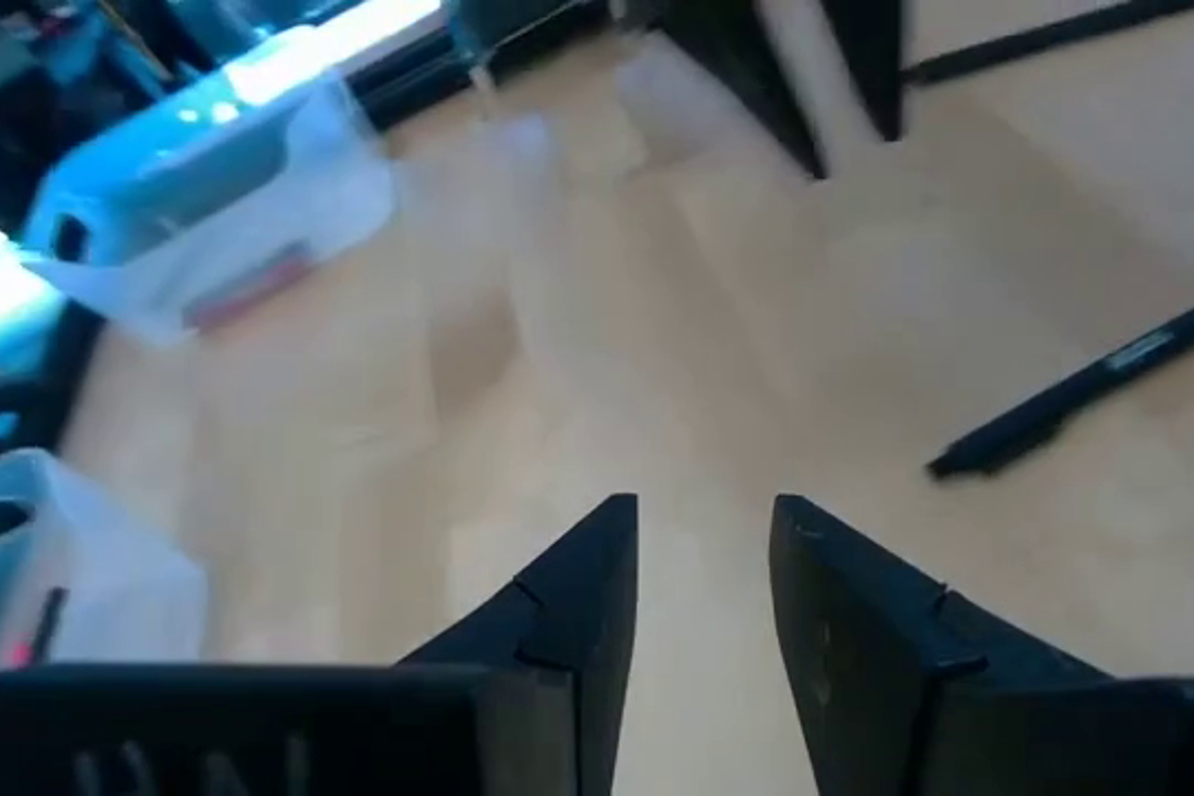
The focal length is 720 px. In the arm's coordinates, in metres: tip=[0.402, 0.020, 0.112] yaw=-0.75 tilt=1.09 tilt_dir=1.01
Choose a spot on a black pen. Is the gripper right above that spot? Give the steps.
Black pen: at (1022, 430)
Going straight down, the gripper lands at: (833, 745)
Offset right in the image ≈ 0.076 m
Offset up in the image ≈ 0.087 m
Image right, in the arm's axes = (cos(yaw), sin(yaw)) = (cos(-0.75), sin(-0.75)) = (0.732, -0.682)
Image up, in the arm's axes = (-sin(yaw), cos(yaw)) = (0.682, 0.732)
Move = offset right × image right + offset up × image up = 0.076 × (0.732, -0.682) + 0.087 × (0.682, 0.732) = (0.115, 0.012) m
Target = tip + move = (0.402, 0.020) + (0.115, 0.012) = (0.517, 0.032) m
Distance to move = √(0.115² + 0.012²) = 0.116 m
Lined up (within 0.02 m)? 0.116 ≥ 0.02, so no
